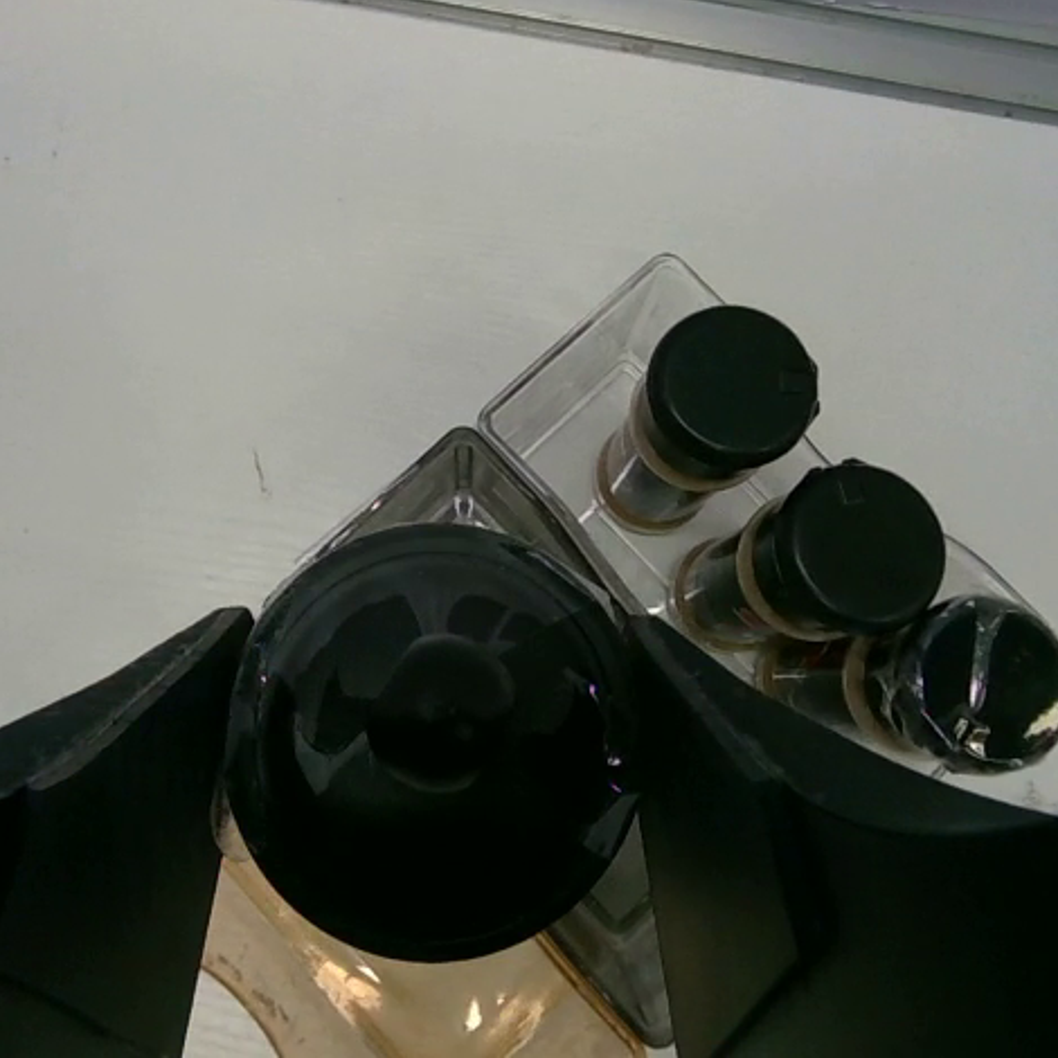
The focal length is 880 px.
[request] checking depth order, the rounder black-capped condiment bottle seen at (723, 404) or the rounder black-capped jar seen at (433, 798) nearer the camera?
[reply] The rounder black-capped jar
